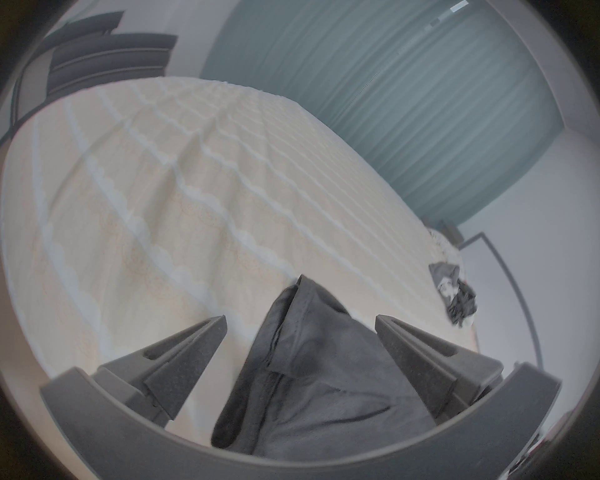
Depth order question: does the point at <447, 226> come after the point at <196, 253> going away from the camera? Yes.
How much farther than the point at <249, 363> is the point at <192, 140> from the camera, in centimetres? 9.0
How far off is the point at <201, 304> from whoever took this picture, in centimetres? 11.1
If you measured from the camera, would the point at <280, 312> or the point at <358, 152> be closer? point at <280, 312>
